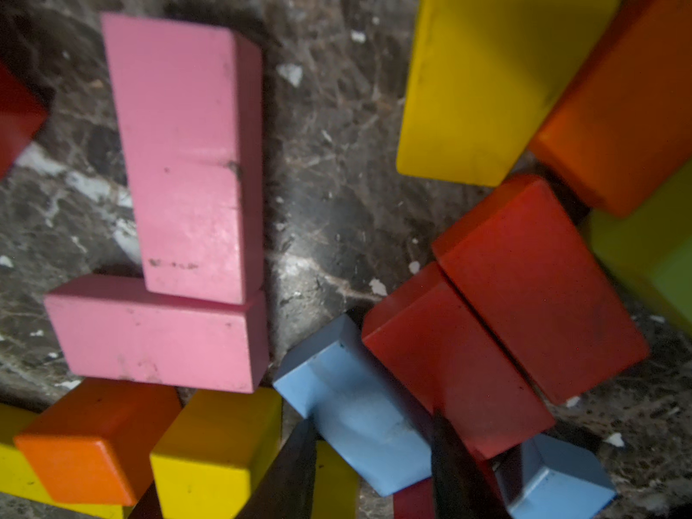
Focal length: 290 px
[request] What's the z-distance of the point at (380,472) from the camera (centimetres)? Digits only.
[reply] 10.1
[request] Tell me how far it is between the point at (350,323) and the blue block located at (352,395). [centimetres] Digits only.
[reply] 2.1
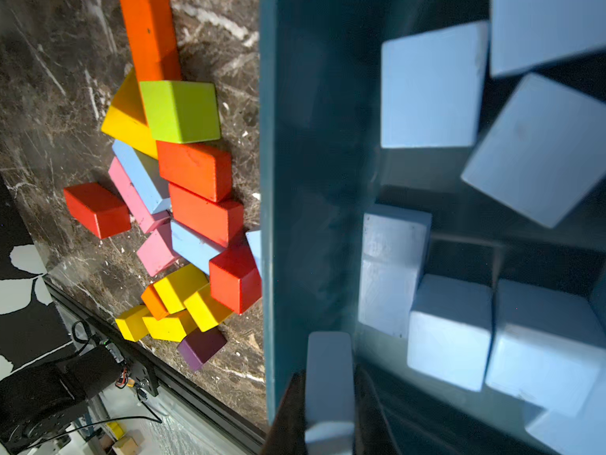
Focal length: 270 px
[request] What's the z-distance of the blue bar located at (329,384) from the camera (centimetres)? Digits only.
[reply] 7.0
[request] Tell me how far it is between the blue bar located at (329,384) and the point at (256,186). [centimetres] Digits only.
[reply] 13.3
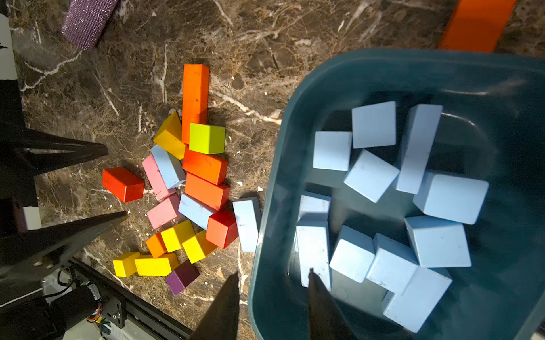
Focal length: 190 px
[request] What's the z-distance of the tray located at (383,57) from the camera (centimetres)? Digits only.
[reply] 10.9
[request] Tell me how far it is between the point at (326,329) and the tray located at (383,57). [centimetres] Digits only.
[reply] 12.9
